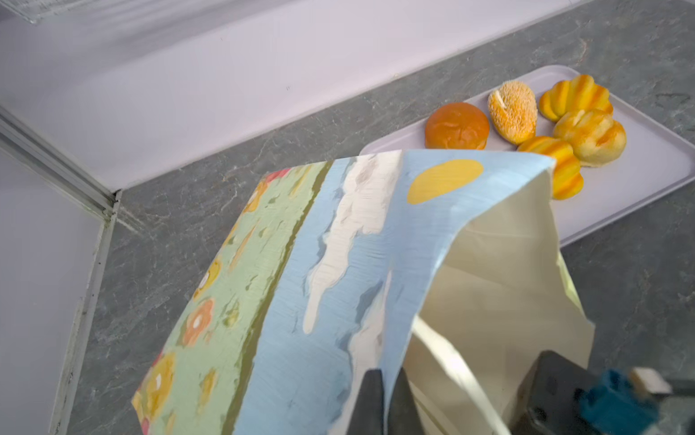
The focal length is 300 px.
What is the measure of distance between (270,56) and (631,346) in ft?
2.01

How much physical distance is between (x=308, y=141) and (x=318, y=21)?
189 mm

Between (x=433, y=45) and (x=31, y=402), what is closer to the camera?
(x=31, y=402)

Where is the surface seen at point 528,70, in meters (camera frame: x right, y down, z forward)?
(0.322, -0.244, 0.503)

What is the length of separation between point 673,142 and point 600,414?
0.45 metres

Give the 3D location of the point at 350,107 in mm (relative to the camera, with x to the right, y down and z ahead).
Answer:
(10, -195, 571)

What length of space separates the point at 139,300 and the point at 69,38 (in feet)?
1.16

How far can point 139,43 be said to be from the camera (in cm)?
48.3

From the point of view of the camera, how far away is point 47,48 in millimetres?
463

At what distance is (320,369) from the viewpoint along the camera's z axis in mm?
143

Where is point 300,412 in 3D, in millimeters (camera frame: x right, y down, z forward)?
(-20, 82, 138)

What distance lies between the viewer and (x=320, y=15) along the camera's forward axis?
1.687ft

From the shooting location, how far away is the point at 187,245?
0.48 m

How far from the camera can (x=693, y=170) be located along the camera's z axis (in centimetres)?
32.1

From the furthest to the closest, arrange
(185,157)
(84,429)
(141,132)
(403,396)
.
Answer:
(185,157)
(141,132)
(84,429)
(403,396)

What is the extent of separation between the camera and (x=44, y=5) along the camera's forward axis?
1.064ft

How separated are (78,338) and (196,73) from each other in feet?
1.36

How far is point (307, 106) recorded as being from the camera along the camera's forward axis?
600 mm

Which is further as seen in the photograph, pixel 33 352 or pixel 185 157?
pixel 185 157

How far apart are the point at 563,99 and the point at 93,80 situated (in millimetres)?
698

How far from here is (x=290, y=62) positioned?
55.3 cm

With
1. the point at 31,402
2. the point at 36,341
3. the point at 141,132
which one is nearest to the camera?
the point at 31,402

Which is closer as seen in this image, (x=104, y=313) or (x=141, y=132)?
(x=104, y=313)
